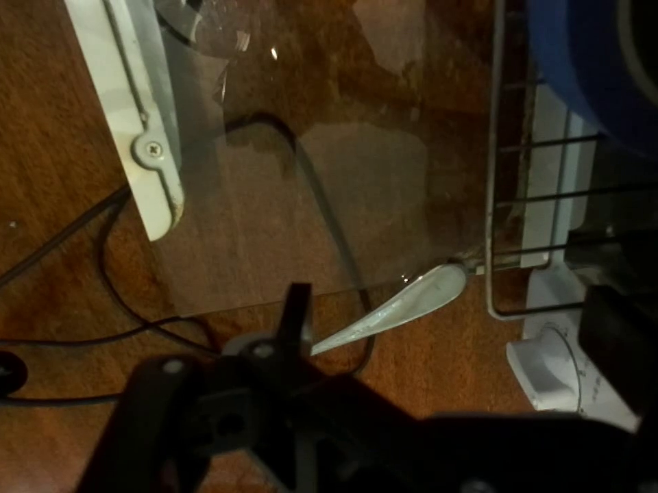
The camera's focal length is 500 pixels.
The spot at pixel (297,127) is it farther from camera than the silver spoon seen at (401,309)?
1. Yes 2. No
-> 2. No
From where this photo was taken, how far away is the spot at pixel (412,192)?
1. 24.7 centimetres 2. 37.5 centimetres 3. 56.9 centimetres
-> 1. 24.7 centimetres
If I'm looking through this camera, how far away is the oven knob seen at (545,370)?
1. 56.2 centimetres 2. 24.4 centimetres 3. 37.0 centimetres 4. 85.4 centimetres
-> 2. 24.4 centimetres
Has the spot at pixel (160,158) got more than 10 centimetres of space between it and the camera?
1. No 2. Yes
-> 2. Yes
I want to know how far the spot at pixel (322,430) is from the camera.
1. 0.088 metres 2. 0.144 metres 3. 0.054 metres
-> 1. 0.088 metres
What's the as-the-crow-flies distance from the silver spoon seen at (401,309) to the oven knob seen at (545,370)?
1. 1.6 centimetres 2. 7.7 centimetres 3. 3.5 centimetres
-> 2. 7.7 centimetres
